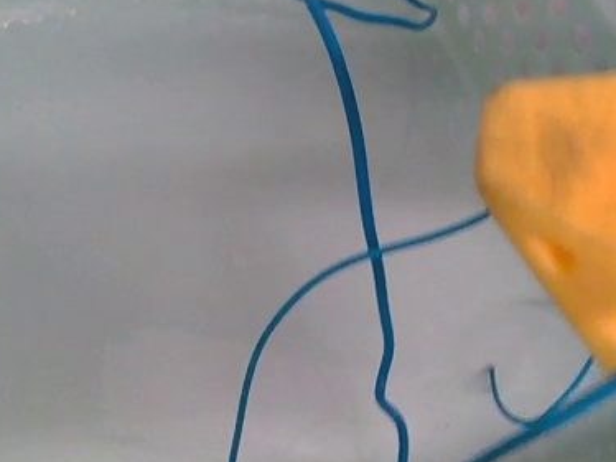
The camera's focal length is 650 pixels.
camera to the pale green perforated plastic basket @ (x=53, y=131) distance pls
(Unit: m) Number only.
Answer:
0.268
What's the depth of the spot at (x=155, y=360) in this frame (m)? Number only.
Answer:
0.226
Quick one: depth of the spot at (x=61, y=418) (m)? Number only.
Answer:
0.217
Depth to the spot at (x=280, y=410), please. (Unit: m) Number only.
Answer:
0.217
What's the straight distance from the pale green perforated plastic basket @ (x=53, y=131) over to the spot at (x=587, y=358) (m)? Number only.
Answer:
0.222
